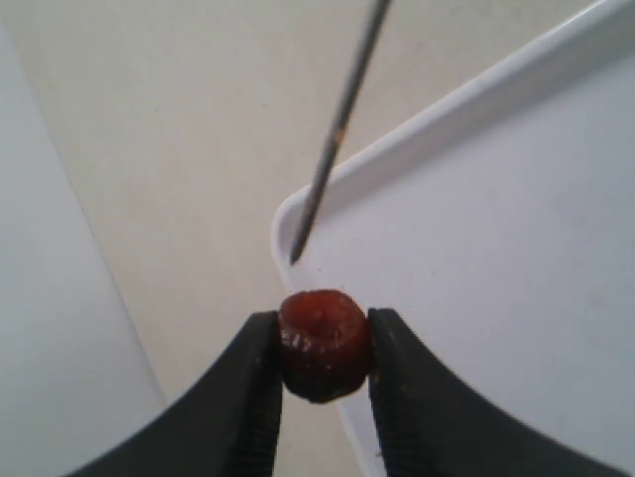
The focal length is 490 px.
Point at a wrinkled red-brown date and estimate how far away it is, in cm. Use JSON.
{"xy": [324, 328], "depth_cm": 10.6}
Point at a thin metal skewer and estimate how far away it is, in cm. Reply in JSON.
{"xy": [338, 129], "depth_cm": 24.2}
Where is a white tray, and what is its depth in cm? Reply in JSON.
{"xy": [483, 221], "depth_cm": 20.3}
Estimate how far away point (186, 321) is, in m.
0.370
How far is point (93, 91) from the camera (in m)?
0.389
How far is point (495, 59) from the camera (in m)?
0.189
